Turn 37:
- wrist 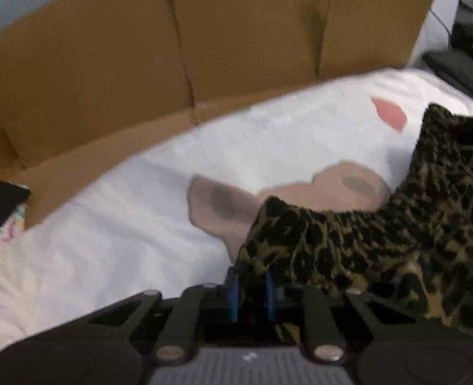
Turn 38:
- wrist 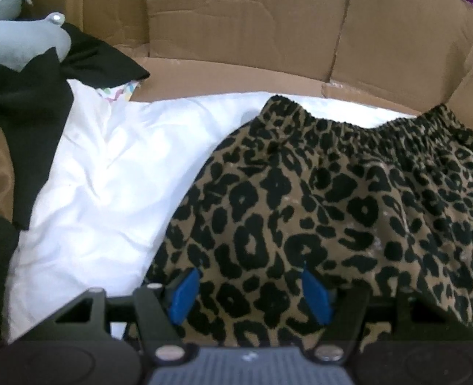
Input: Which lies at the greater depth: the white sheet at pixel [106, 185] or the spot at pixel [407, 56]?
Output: spot at pixel [407, 56]
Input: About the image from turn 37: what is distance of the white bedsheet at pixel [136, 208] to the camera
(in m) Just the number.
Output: 0.223
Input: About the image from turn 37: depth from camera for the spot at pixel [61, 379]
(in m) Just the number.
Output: 0.041
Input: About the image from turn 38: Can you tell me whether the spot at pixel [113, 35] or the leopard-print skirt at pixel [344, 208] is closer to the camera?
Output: leopard-print skirt at pixel [344, 208]
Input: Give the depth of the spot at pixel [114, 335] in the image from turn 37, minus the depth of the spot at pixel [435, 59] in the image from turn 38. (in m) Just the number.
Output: -0.192
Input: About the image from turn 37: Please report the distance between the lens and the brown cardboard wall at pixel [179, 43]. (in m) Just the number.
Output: 0.284
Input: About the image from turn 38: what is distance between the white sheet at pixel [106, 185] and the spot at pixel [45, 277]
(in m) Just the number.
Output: 0.083
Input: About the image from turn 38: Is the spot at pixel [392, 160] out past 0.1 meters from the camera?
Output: yes
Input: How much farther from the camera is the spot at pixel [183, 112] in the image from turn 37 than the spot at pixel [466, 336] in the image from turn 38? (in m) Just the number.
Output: 0.306
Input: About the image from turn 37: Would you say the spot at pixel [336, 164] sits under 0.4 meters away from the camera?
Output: yes
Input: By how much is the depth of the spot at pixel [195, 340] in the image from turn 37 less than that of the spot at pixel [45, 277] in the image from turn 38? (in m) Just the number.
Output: 0.077
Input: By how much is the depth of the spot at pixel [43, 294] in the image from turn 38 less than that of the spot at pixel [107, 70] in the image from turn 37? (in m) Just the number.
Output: 0.139
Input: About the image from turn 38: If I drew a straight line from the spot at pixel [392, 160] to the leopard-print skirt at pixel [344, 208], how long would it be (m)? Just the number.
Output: 0.069
